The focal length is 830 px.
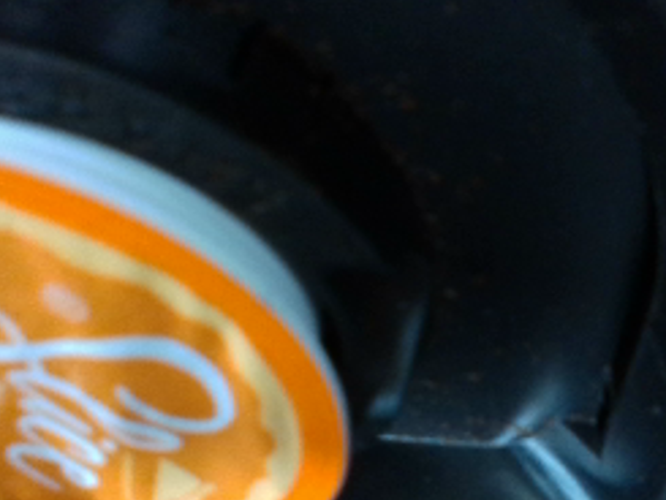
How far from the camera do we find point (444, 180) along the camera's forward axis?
6.2 cm

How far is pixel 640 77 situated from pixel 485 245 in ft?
0.072

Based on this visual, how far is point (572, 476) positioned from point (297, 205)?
49mm

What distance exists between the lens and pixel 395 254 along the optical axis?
0.200ft

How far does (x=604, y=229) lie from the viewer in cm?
6.4

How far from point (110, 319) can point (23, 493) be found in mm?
29

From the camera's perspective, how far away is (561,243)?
6.6cm

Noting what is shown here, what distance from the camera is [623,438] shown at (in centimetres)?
7.7

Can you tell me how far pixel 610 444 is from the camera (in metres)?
0.080

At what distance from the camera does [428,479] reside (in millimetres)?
92

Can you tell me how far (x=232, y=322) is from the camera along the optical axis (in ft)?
0.178

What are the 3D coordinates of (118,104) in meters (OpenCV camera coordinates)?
(-0.012, -0.008, 0.049)

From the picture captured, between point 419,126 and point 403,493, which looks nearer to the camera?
point 419,126

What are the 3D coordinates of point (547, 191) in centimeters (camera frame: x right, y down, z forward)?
(1.6, -0.4, 6.2)

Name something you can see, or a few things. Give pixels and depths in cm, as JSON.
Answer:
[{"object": "dark round pod chamber", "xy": [490, 202], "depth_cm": 6.3}]

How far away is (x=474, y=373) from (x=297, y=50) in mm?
40

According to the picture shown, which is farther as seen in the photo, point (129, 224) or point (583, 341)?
point (583, 341)
